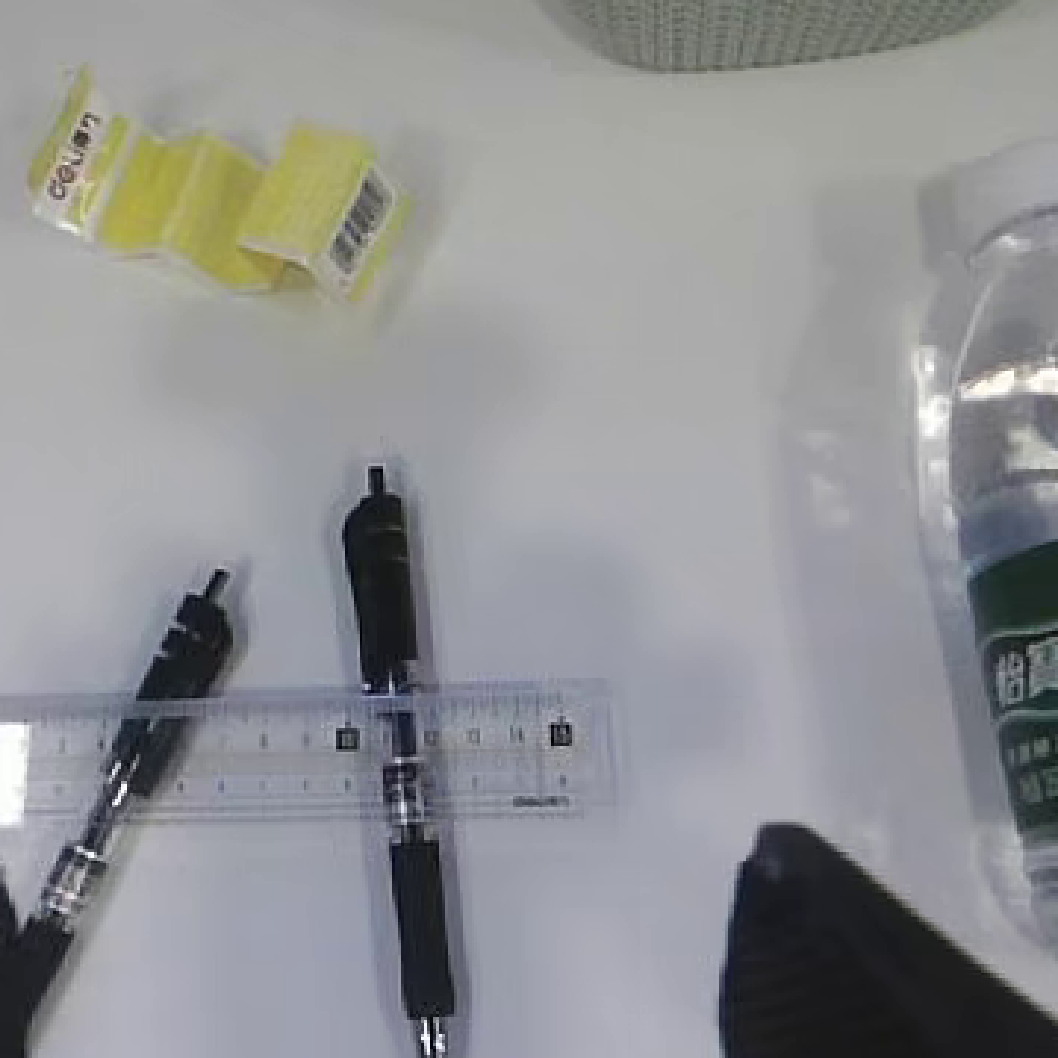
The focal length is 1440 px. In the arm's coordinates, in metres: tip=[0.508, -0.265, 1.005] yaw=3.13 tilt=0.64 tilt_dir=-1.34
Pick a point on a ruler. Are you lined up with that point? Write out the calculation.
Ruler: pixel (517, 750)
Going straight down, the gripper lands at: (509, 859)
Error right in the picture ≈ 0.003 m
Error up in the picture ≈ 0.025 m
Picture right, in the arm's axes = (cos(yaw), sin(yaw)) = (cos(3.13), sin(3.13)) = (-1.000, 0.012)
Picture up, in the arm's axes = (-sin(yaw), cos(yaw)) = (-0.012, -1.000)
Move = error right × picture right + error up × picture up = 0.003 × (-1.000, 0.012) + 0.025 × (-0.012, -1.000) = (-0.003, -0.025) m
New position = tip + move = (0.508, -0.265) + (-0.003, -0.025) = (0.505, -0.290) m
Length of the move = √((-0.003)² + (-0.025)²) = 0.025 m
Lined up (within 0.02 m)? 0.025 ≥ 0.02, so no
